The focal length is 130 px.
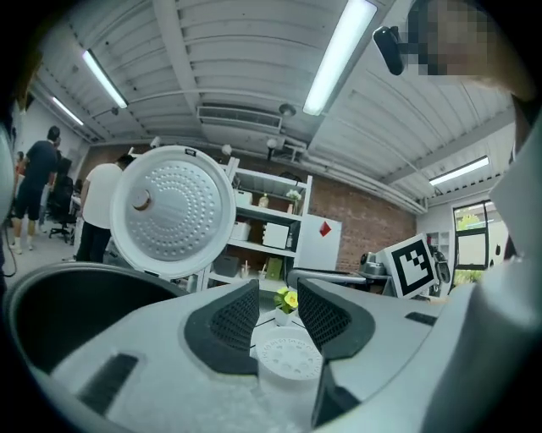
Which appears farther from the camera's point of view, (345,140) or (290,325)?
(345,140)

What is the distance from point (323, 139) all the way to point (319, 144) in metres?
0.141

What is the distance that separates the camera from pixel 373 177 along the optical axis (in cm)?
242.8

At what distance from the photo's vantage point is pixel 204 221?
0.759ft

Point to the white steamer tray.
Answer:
(290, 363)

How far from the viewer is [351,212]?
2.285 metres

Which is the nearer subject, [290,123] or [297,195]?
[297,195]

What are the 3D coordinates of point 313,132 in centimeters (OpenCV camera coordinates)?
(59.0, -132.6, 174.8)

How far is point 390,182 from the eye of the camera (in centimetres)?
210.4

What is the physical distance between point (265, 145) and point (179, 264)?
2.088 m

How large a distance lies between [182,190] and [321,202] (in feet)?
7.401

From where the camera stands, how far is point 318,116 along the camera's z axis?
1.460 metres

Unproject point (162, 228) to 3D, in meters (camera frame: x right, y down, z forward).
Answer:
(-0.215, 0.022, 0.195)

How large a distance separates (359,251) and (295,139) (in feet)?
7.644

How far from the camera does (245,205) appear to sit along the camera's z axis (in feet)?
4.588

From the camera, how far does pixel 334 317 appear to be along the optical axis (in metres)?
0.064

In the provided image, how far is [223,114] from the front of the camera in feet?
4.711

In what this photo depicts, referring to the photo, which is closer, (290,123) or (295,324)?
(295,324)
